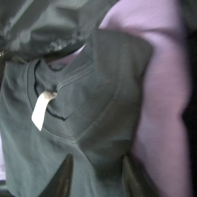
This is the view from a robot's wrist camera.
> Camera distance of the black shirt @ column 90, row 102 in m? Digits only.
0.097
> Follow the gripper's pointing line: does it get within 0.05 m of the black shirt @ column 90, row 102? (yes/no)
Yes.
